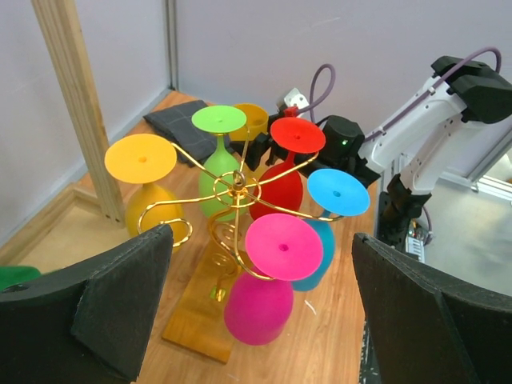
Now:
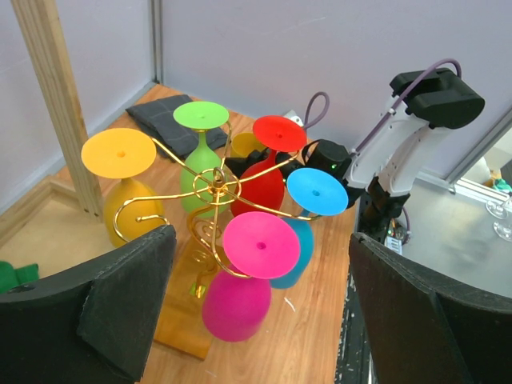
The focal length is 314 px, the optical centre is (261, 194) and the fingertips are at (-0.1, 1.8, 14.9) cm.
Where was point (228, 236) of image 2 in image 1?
[250, 238]
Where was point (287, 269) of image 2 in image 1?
[310, 271]
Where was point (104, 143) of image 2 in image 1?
[126, 149]
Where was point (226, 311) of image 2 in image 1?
[248, 314]
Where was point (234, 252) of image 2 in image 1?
[256, 254]
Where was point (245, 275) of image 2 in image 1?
[268, 277]
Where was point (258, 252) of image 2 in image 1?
[281, 254]
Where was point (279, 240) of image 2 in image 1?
[301, 242]
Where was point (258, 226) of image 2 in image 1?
[280, 228]
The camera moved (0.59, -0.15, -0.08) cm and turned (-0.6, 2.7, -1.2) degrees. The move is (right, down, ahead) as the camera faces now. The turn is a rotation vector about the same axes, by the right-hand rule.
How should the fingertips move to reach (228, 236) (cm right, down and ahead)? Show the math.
In image 1: (250, 238)
Lens distortion: small
Without the rotation = (250, 238) rotated by (0.6, -2.7, 1.2) degrees = (234, 234)
Disparity in x = 234 - 228 = 6 px, too small to triangulate
Estimated depth ≈ 29.8 cm
Right of the camera = (x - centre x) · depth / focal length = (228 - 261) · 29.8 / 314 = -3.1 cm
Down from the camera = (y - centre y) · depth / focal length = (236 - 194) · 29.8 / 314 = 4.0 cm
Offset = (right, down, depth) - fingertips = (-3.1, 4.0, 29.8) - (-0.1, 1.8, 14.9) = (-3.0, 2.2, 14.9) cm
Between the fingers? no
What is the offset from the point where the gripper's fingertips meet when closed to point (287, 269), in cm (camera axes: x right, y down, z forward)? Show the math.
In image 1: (310, 271)
Lens distortion: small
Without the rotation = (310, 271) rotated by (0.6, -2.7, 1.2) degrees = (293, 268)
Disparity in x = 293 - 287 = 6 px, too small to triangulate
Estimated depth ≈ 28.7 cm
Right of the camera = (x - centre x) · depth / focal length = (287 - 261) · 28.7 / 314 = 2.4 cm
Down from the camera = (y - centre y) · depth / focal length = (269 - 194) · 28.7 / 314 = 6.9 cm
Offset = (right, down, depth) - fingertips = (2.4, 6.9, 28.7) - (-0.1, 1.8, 14.9) = (2.5, 5.1, 13.8) cm
Between the fingers? no
